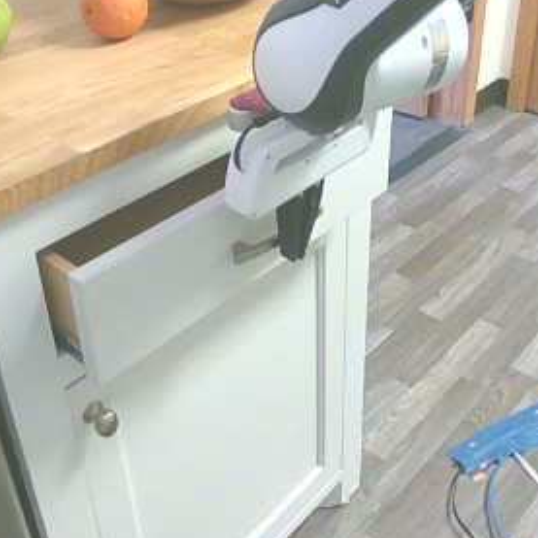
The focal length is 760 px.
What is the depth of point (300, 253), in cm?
78.7
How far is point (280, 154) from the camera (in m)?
0.67
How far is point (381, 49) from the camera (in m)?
0.49
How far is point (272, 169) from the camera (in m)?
0.67
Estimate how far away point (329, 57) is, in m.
0.51
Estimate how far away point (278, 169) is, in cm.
67.8
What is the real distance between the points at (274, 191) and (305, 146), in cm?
5.3
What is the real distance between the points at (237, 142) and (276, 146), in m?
0.04
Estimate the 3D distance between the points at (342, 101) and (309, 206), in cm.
26.3
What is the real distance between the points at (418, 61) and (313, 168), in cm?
20.2
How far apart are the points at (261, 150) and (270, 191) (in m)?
0.05
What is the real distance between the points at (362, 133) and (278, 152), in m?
0.14
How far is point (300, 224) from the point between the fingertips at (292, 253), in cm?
5.1
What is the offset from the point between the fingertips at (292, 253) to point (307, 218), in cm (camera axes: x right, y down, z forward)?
1.6, -3.9, -2.8
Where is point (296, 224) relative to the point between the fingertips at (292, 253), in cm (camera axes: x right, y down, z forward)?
0.4, -3.4, -4.3
